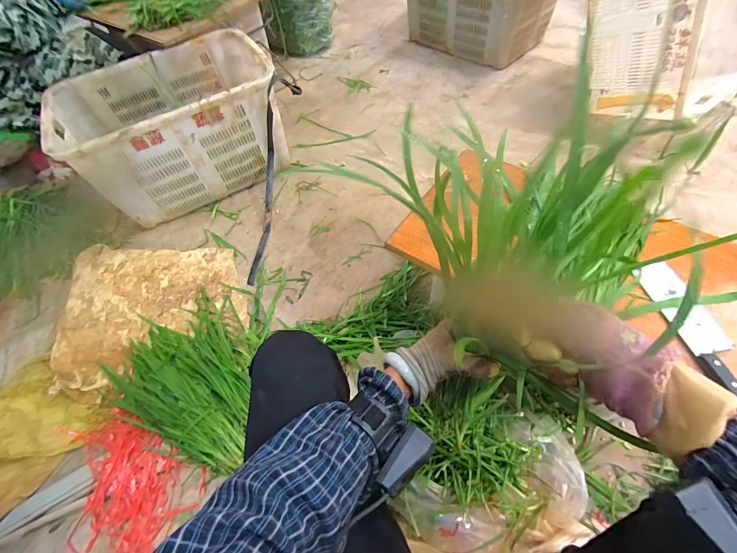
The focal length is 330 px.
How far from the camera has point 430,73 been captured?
1581mm

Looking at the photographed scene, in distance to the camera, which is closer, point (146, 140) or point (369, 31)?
point (146, 140)

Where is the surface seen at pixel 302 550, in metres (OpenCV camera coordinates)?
(-0.057, 0.236, 0.286)

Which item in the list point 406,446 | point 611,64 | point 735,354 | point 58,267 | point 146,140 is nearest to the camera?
point 406,446

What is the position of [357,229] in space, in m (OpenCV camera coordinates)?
(-0.035, -0.155, 1.096)

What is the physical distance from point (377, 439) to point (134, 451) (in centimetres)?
69.3

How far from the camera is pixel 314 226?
1.115m

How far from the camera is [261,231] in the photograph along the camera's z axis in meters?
1.096

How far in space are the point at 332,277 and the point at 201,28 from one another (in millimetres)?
984

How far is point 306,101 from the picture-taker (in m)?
1.494

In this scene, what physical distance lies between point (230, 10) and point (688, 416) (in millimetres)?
1598

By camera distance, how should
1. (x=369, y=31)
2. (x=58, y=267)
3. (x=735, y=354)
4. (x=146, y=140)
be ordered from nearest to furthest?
(x=735, y=354)
(x=146, y=140)
(x=58, y=267)
(x=369, y=31)

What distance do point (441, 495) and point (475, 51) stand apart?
6.000 ft

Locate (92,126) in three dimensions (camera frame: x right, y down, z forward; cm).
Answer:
(-89.7, -48.7, 107.8)

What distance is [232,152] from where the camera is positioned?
42.23 inches

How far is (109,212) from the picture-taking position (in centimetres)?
108.4

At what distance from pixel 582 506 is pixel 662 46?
4.348 ft

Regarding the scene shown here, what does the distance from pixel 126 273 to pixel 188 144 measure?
0.411 m

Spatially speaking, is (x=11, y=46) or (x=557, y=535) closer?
(x=557, y=535)

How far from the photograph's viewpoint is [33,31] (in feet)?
3.063

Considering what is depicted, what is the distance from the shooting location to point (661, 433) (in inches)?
9.96

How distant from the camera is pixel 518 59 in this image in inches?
63.70

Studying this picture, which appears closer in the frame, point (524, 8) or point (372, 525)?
point (372, 525)
